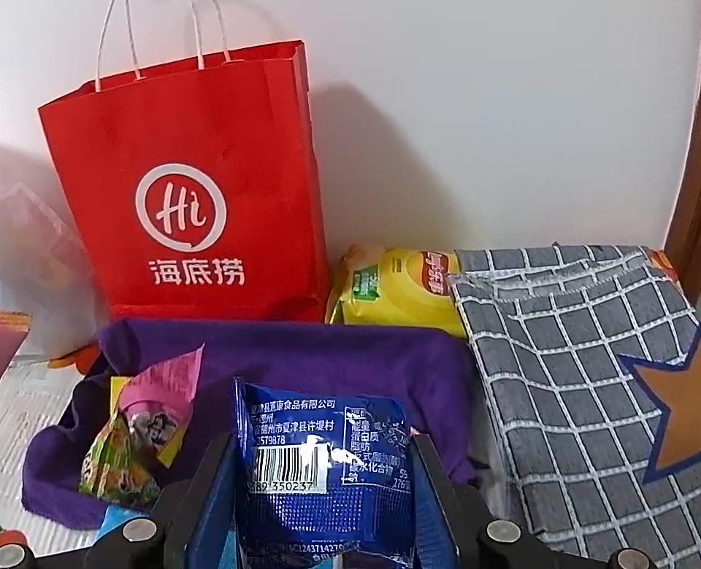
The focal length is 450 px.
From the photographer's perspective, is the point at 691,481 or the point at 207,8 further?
the point at 207,8

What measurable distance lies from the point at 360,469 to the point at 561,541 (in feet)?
0.725

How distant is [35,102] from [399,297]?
46.9 cm

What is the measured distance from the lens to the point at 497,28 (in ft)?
1.252

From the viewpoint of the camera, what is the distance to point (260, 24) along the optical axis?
0.380m

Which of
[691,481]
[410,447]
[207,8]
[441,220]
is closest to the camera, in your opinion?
[410,447]

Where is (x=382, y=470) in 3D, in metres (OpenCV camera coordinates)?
(0.008, 0.042, 0.097)

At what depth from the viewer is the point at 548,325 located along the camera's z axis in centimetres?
40.1

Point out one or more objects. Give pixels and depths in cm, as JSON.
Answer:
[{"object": "blue checked cloth bag", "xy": [605, 389], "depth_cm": 34.4}, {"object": "red paper bag", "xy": [195, 185], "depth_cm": 34.5}, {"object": "blue snack packet", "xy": [323, 468], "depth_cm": 9.6}, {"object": "purple cloth bin", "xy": [282, 368], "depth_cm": 40.9}, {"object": "yellow chip bag", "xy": [399, 286], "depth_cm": 44.0}]

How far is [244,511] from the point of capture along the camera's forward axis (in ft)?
0.304

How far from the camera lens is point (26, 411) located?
0.364 meters

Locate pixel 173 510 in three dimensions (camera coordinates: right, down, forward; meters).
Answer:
(-0.034, 0.043, 0.074)

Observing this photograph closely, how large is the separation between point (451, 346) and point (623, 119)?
0.337 metres

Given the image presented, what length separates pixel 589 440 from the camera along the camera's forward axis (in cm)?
30.4

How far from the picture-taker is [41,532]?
260 millimetres

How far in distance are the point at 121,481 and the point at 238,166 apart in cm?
24.5

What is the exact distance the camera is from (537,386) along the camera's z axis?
1.107ft

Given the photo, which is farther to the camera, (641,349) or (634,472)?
(641,349)
